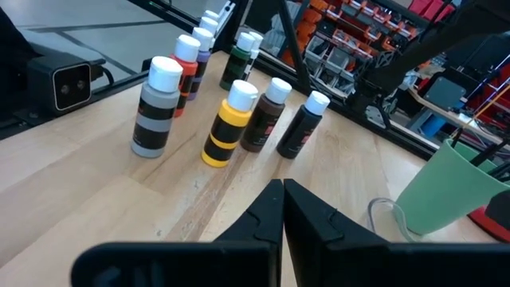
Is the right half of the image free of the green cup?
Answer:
no
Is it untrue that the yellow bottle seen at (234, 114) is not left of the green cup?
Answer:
yes
